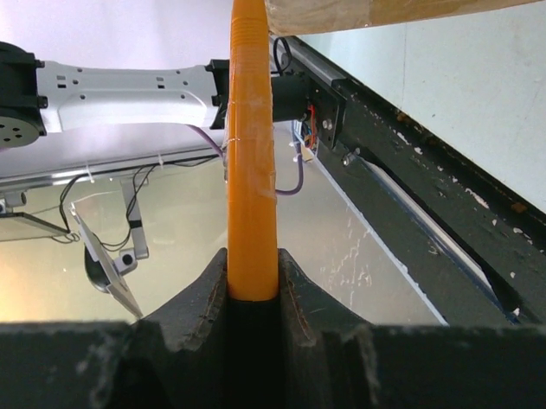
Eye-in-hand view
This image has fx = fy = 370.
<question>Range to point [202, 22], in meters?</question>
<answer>approximately 0.717m</answer>
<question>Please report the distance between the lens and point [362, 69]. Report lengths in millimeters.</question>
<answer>approximately 408mm</answer>
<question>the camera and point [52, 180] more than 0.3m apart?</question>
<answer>yep</answer>
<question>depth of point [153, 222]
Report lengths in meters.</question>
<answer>approximately 0.994m</answer>
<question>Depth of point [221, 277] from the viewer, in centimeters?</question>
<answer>approximately 10.4cm</answer>
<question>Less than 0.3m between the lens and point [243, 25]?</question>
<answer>yep</answer>
